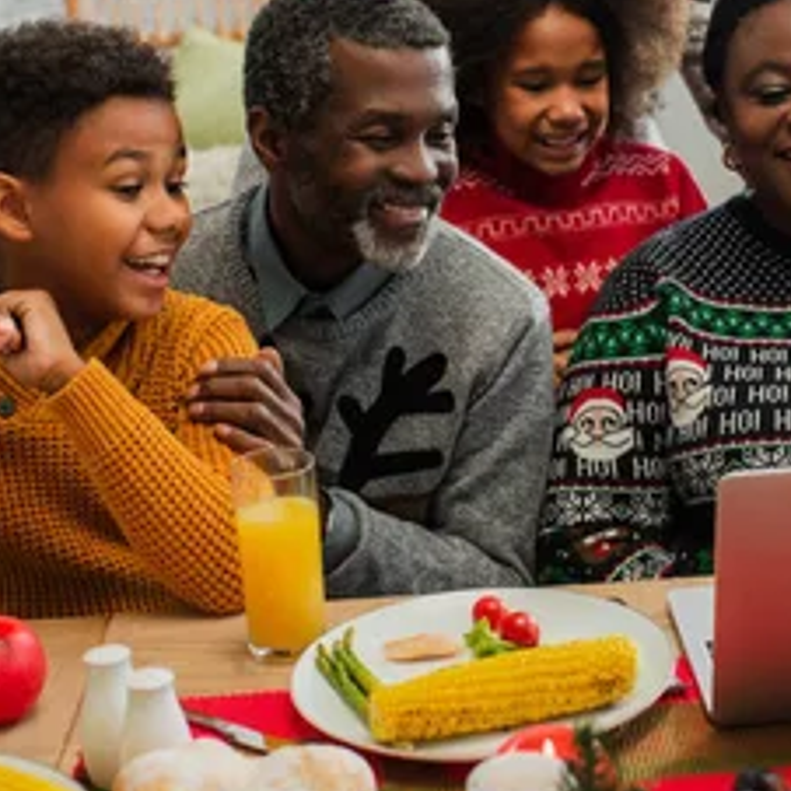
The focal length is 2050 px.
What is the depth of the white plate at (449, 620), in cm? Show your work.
Edge pixels: (290, 695), (678, 656)
Real size ≈ 27.9 cm
Size in the image = √((678 − 290)² + (695 − 656)²) = 390 px
Distance = focal length × real size / size in the image = 2050 × 27.9 / 390 = 146.7 cm
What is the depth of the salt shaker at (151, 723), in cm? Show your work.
Edge pixels: (170, 669), (121, 767)
Real size ≈ 6.7 cm
Size in the image = √((170 − 121)² + (767 − 669)²) = 110 px
Distance = focal length × real size / size in the image = 2050 × 6.7 / 110 = 124.9 cm
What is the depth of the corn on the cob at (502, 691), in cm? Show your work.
Edge pixels: (367, 718), (638, 665)
Real size ≈ 18.1 cm
Size in the image = √((638 − 367)² + (718 − 665)²) = 276 px
Distance = focal length × real size / size in the image = 2050 × 18.1 / 276 = 134.4 cm
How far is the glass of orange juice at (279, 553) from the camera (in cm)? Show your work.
Edge pixels: (272, 449), (288, 657)
Real size ≈ 15.1 cm
Size in the image = √((288 − 272)² + (657 − 449)²) = 209 px
Distance = focal length × real size / size in the image = 2050 × 15.1 / 209 = 148.1 cm
